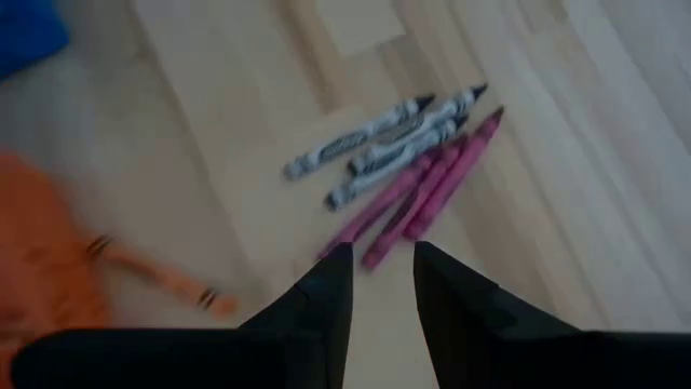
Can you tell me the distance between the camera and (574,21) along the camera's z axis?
21.1 centimetres

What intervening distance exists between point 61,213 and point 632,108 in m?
0.318

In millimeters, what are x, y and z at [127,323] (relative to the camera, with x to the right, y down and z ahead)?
(-112, 65, 176)

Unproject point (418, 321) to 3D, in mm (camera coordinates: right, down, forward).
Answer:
(36, 66, 185)

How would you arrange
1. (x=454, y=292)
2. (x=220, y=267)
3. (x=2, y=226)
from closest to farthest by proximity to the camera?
(x=454, y=292)
(x=2, y=226)
(x=220, y=267)

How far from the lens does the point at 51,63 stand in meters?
0.191

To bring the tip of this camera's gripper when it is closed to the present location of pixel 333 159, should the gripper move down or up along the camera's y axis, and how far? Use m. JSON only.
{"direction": "up", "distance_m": 0.038}

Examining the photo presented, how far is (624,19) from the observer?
0.213m

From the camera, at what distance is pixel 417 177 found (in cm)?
19.0

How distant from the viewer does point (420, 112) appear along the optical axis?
19.8cm

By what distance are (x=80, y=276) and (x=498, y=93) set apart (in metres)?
0.238

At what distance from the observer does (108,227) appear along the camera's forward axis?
7.16 inches

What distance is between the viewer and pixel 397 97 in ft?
0.654

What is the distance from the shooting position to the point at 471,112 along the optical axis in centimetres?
20.1

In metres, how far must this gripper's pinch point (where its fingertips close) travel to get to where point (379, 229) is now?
0.080

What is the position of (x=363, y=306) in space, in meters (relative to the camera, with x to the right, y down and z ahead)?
(0.007, 0.058, 0.184)

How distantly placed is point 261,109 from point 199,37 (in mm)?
56

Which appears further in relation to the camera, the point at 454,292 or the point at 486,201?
the point at 486,201

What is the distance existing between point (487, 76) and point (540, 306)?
132mm

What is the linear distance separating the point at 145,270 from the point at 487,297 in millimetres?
168

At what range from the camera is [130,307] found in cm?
17.7

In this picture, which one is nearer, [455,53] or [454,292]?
[454,292]

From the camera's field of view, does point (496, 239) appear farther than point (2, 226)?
Yes

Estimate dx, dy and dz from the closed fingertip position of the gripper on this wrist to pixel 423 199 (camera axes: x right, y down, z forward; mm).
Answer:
(29, -17, 79)

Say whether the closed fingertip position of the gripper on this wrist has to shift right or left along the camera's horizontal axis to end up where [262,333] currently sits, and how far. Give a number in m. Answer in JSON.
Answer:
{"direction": "left", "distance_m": 0.019}

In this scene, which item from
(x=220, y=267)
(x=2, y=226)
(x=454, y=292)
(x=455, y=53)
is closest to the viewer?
(x=454, y=292)

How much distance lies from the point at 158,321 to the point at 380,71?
178 mm
